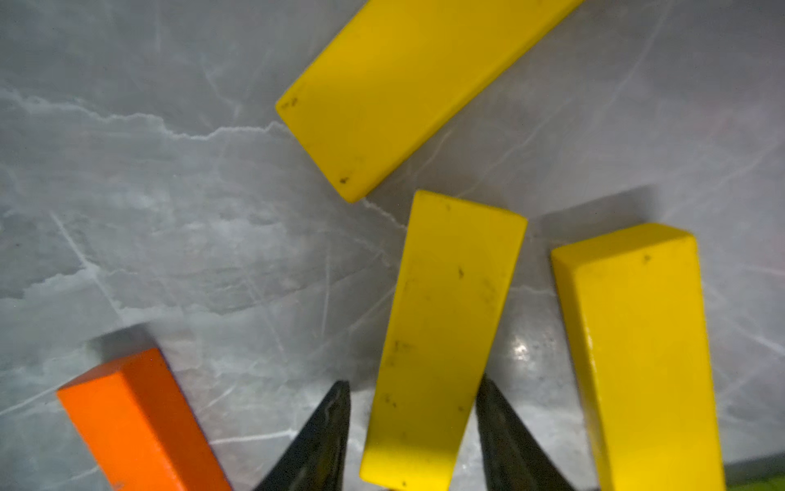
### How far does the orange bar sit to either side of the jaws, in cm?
Laterally, the orange bar lies away from the gripper tips by 9.5 cm to the left.

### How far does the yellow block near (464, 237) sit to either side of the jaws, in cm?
Laterally, the yellow block near (464, 237) lies away from the gripper tips by 1.6 cm to the right.

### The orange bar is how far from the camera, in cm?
The range from the camera to the orange bar is 9.4 cm.

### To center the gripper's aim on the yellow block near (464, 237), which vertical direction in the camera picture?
For pointing at the yellow block near (464, 237), the required shift in the wrist image is up.

